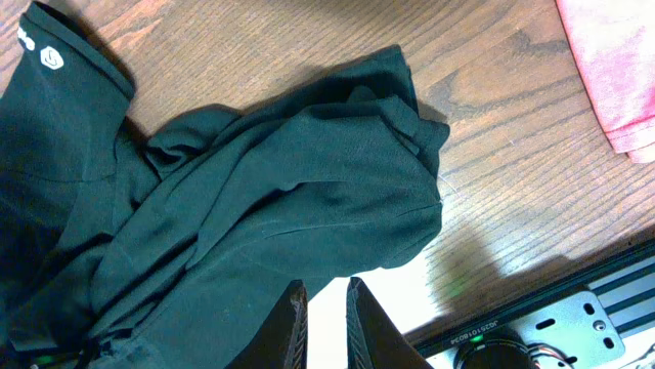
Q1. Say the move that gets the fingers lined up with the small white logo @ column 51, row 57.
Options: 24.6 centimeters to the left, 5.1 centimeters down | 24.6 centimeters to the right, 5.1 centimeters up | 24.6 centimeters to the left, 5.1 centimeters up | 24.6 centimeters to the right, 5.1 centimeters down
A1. 24.6 centimeters to the left, 5.1 centimeters up

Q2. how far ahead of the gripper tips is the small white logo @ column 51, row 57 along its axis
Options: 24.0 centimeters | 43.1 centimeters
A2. 24.0 centimeters

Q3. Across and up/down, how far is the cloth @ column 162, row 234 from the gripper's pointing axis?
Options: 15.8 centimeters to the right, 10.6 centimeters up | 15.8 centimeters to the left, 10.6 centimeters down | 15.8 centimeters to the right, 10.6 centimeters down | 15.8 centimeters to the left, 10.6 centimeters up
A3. 15.8 centimeters to the left, 10.6 centimeters down

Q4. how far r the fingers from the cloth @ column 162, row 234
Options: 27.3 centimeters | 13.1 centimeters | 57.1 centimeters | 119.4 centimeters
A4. 27.3 centimeters

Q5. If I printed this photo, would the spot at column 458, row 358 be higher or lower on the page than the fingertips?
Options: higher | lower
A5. lower

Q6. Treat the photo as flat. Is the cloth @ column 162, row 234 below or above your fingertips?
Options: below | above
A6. above

